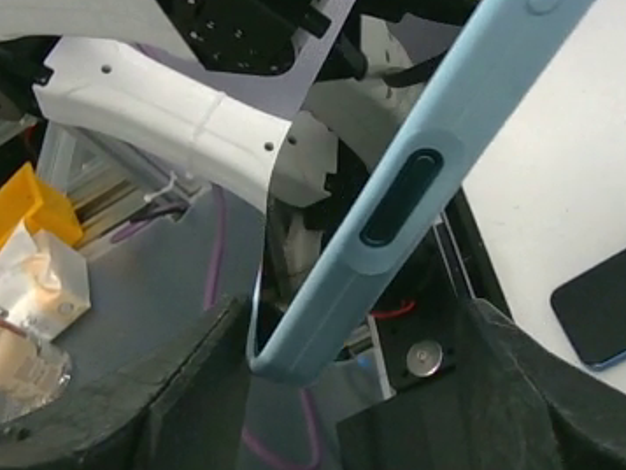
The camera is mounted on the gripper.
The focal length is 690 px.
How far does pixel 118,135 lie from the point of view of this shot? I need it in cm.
48.4 centimeters
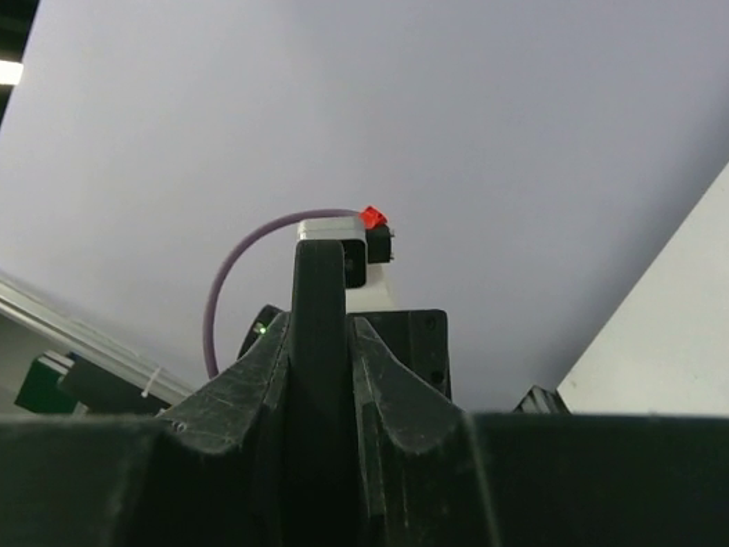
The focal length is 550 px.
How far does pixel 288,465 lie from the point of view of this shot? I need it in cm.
9.4 centimeters
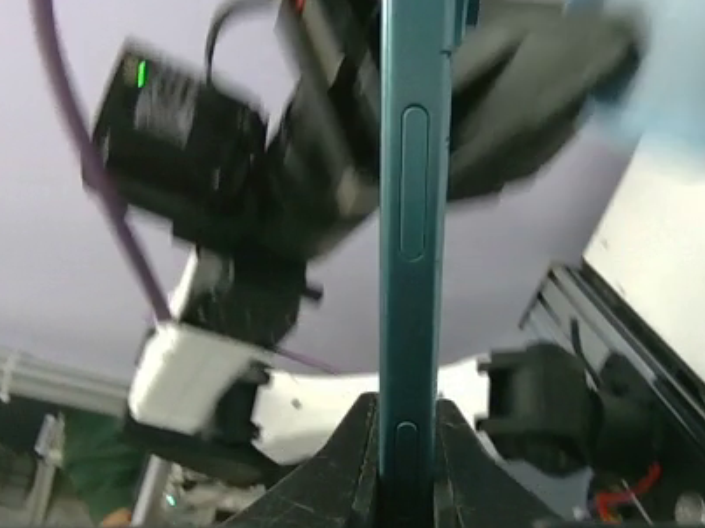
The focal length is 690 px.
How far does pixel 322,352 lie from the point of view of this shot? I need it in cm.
81.8 centimeters
